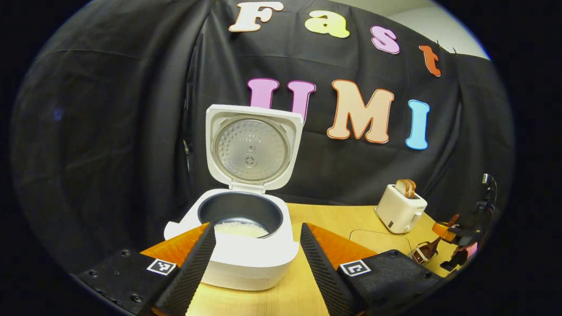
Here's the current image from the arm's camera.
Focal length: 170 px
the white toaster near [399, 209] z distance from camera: 49.1 cm
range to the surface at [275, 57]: 65.5 cm
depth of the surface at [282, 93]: 70.2 cm
